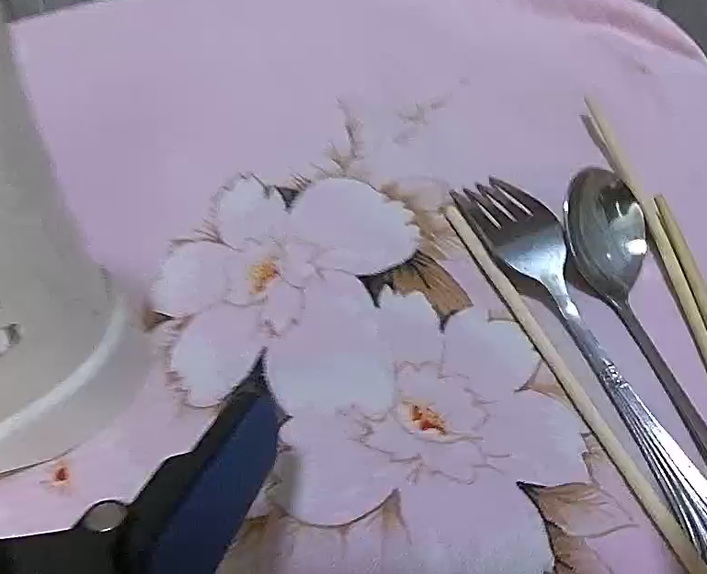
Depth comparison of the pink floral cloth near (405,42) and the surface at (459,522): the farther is the pink floral cloth near (405,42).
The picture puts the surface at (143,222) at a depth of 208 mm.
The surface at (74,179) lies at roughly 228 mm from the camera.
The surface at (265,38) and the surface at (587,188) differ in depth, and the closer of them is the surface at (587,188).
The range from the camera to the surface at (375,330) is 170 mm.
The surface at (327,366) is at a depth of 162 mm.
